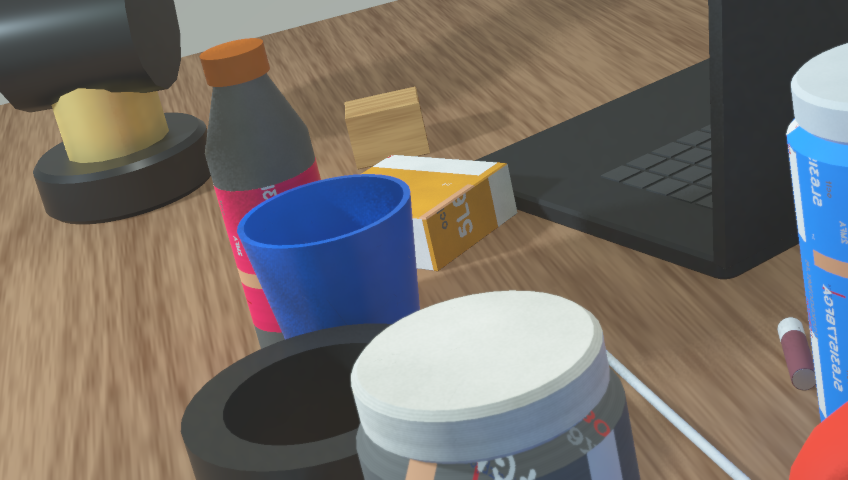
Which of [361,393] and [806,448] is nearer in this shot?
[361,393]

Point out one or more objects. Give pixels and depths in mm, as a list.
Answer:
- jar (493,394): 338 mm
- cup (338,266): 599 mm

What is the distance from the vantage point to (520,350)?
0.35 metres

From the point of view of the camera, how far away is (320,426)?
603 mm

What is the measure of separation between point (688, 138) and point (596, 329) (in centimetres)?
47.8

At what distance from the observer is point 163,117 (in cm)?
96.6

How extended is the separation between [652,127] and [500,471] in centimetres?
53.6

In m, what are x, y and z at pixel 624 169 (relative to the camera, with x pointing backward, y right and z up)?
(-0.794, 0.111, 0.039)

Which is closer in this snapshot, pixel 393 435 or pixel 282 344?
pixel 393 435

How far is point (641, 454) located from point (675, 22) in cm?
58.9

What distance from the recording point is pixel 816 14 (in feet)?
2.09

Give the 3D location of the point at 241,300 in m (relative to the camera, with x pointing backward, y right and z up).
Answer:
(-0.773, -0.098, -0.033)

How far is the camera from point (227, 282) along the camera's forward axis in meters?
0.80

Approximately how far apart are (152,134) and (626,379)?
1.493ft

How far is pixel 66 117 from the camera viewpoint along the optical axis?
0.94m

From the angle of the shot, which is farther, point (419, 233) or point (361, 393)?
point (419, 233)

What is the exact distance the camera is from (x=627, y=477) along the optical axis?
35.9 centimetres

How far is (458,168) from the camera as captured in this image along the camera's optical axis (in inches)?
31.40
